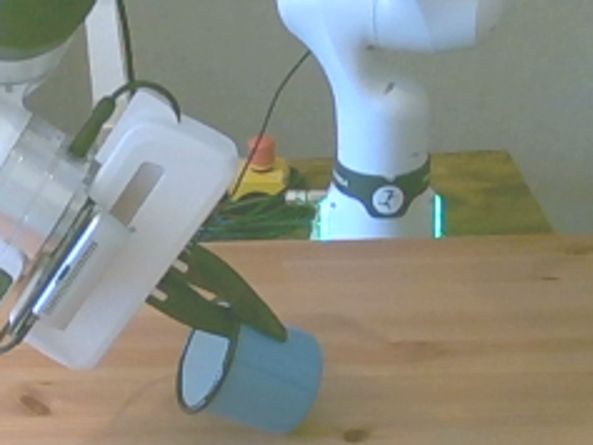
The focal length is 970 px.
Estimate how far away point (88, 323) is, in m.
0.670
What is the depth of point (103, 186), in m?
0.612
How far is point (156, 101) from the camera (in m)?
0.596
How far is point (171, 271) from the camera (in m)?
0.652
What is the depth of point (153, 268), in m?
0.644
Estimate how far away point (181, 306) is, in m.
0.667
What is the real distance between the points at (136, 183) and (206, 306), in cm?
10.4
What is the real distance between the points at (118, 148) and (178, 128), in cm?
3.9
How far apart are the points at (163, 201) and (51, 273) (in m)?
0.093
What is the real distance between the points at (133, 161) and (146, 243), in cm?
5.8
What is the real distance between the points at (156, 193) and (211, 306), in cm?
9.8
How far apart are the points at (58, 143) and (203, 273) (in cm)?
12.7
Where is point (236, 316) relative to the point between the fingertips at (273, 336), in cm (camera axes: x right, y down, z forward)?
-2.7, -1.4, -2.1
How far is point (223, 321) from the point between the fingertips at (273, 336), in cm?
4.1
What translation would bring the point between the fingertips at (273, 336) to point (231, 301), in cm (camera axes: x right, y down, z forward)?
-3.0, -2.5, -2.8
